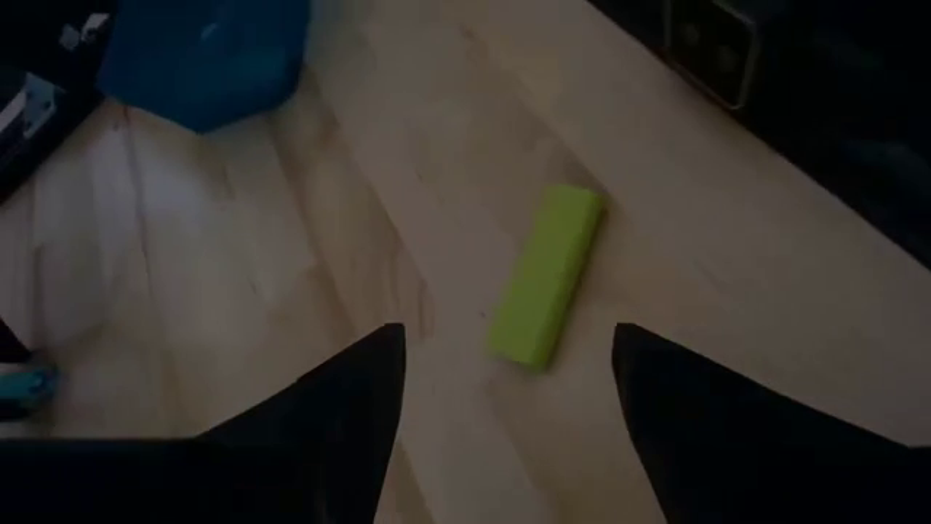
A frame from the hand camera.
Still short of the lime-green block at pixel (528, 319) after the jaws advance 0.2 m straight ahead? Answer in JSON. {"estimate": false}
